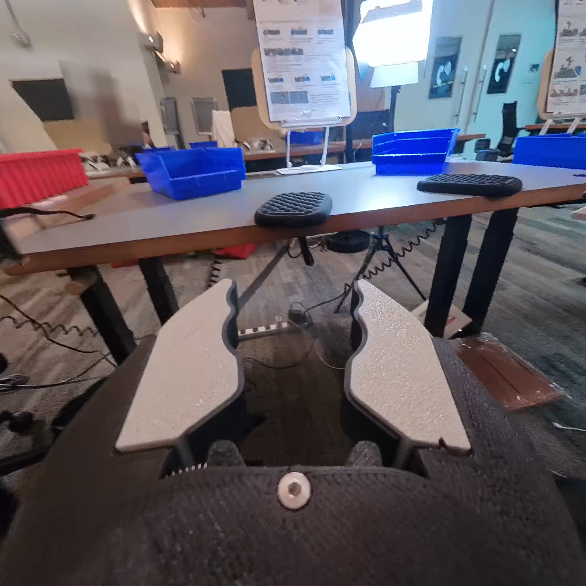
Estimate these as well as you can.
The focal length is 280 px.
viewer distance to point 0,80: 149 inches
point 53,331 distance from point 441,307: 80 inches
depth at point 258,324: 60 inches
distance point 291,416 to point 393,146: 41 inches
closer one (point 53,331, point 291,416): point 291,416
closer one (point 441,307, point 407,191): point 407,191
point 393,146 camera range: 40 inches
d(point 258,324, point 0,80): 207 inches
